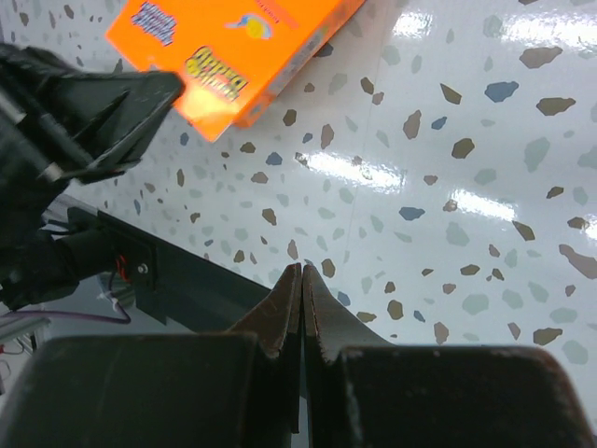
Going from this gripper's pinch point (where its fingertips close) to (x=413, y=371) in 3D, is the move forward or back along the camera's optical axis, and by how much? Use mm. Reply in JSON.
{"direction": "back", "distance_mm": 118}

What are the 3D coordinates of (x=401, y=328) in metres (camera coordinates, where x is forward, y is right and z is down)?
(0.320, 0.084, 0.086)

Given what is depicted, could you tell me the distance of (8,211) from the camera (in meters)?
0.267

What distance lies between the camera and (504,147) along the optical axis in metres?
0.241

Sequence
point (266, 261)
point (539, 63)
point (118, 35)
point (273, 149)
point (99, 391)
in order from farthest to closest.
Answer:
point (266, 261), point (273, 149), point (118, 35), point (539, 63), point (99, 391)

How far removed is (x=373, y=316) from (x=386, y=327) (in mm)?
14

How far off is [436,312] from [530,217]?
103mm

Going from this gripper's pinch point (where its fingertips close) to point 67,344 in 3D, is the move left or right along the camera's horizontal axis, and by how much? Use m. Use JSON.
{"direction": "left", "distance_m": 0.020}

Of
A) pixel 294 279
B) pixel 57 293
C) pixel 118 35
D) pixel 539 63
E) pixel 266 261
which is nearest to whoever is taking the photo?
pixel 294 279

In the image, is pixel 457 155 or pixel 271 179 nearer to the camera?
pixel 457 155

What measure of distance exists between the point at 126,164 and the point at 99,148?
0.090 ft

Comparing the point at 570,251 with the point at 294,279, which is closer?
the point at 294,279

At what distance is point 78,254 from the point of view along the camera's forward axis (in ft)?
1.532

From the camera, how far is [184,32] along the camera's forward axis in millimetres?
232

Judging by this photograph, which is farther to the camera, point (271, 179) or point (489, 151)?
point (271, 179)

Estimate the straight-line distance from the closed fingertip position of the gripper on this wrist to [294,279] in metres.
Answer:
0.026

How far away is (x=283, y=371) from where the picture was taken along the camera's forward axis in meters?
0.044

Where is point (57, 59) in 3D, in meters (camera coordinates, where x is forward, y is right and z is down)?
(0.269, -0.185, -0.127)

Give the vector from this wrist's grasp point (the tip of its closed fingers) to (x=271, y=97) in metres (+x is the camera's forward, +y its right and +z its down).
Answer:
(0.113, -0.023, -0.112)

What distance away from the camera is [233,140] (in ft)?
1.183

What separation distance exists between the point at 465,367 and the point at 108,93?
0.887ft

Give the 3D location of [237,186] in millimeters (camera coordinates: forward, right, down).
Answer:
(374, -70, -44)

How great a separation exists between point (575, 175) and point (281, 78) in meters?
0.196

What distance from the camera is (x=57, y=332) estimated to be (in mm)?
733

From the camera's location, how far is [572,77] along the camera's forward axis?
0.212 m

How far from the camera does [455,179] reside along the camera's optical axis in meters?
0.263

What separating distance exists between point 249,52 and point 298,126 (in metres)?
0.097
